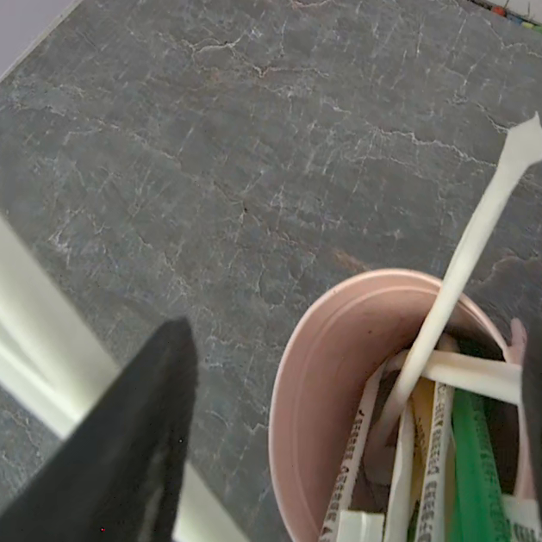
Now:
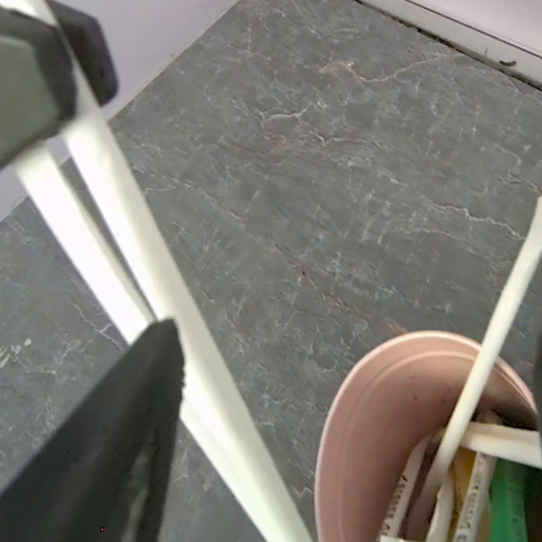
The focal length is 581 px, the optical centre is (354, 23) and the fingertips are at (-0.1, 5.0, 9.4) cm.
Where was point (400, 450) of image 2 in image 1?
[355, 382]
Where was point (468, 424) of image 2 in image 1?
[428, 358]
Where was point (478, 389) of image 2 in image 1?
[440, 325]
